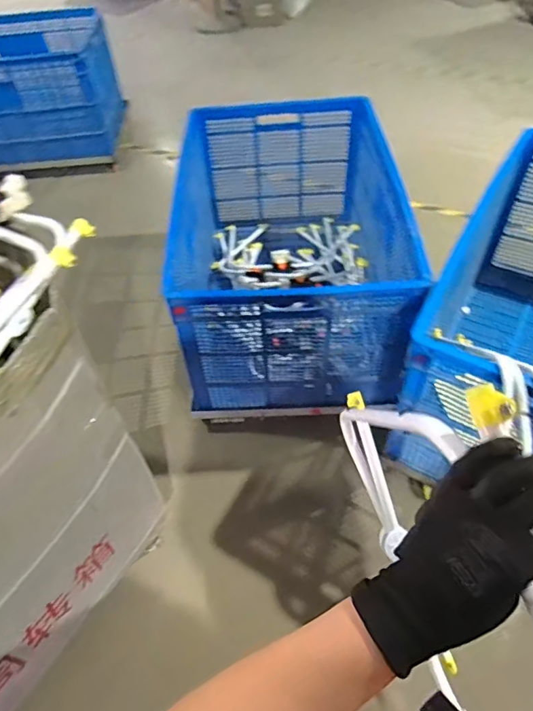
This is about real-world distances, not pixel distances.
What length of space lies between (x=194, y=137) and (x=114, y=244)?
71.3 centimetres

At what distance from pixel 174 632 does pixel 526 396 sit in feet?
3.712

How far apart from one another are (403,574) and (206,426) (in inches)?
57.76

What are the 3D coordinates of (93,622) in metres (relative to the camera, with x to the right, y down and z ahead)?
(-0.484, 0.745, 1.359)

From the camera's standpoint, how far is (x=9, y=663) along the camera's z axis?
98.3 cm

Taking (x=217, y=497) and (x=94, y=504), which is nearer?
(x=94, y=504)

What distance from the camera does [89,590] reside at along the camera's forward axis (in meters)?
1.136

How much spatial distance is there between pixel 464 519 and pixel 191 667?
1.367m

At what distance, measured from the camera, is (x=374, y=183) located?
1918 mm

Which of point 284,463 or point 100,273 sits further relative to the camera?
point 100,273

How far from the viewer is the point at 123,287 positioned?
7.418 feet

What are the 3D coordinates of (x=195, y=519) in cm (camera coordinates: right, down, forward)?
(-21.7, 49.9, 150.1)

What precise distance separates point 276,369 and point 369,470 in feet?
2.871

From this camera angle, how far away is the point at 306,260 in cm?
205.6

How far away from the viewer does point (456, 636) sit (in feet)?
1.003

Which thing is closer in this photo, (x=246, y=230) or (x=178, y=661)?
(x=178, y=661)

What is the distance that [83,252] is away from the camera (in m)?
2.326

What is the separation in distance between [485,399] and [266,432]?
146.5cm

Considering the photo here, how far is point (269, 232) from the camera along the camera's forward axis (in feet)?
7.994

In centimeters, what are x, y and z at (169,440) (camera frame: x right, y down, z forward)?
(-37.6, 32.8, 190.2)

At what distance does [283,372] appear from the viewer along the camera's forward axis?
5.337 feet

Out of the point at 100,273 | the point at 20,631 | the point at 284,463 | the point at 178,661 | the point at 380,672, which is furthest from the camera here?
the point at 100,273

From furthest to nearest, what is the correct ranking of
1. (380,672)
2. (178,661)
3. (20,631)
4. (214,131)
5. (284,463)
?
(214,131), (284,463), (178,661), (20,631), (380,672)
